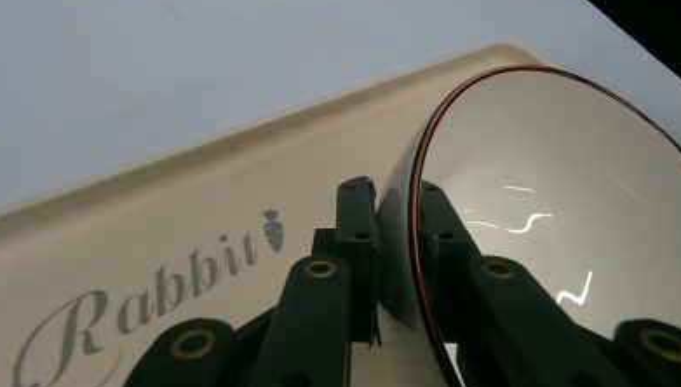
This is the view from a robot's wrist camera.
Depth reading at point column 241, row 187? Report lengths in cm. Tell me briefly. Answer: Roughly 17.3 centimetres.
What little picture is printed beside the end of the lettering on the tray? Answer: A small grey carrot
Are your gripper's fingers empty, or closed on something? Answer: They are closed on the rim of a bowl, with one finger on each side of it.
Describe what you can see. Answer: My dark gripper fingers are pinching the brown-edged rim of a pale, shiny bowl above a cream tray with grey lettering, which rests on a pale surface.
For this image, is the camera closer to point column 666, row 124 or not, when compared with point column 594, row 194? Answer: No
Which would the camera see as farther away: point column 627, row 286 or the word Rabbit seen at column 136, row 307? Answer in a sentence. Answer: The word Rabbit seen at column 136, row 307 lies farther out.
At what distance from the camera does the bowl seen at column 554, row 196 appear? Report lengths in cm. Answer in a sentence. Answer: The depth is 12.8 centimetres.
